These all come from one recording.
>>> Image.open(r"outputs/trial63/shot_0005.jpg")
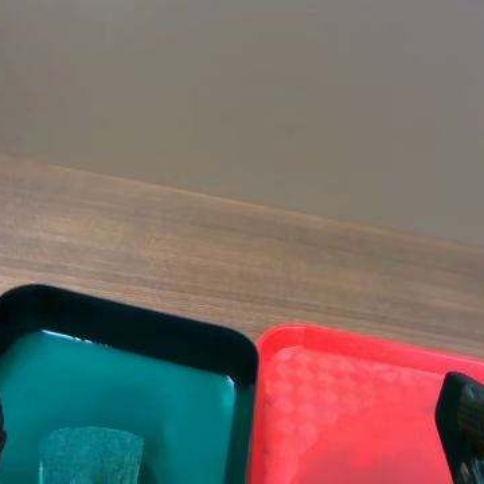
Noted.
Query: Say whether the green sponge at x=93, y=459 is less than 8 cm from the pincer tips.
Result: nope
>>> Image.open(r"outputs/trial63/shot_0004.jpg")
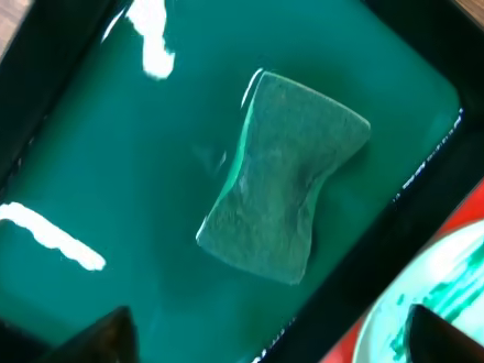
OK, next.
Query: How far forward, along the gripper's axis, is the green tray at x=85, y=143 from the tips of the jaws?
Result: 10.5 cm
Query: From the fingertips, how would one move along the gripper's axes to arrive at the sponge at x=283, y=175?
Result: right 0.5 cm; up 1.0 cm; forward 8.2 cm
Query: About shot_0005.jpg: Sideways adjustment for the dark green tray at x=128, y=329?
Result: left 6.9 cm
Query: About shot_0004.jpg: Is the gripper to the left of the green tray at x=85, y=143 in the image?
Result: nope
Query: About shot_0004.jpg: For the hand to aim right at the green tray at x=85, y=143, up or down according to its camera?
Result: up
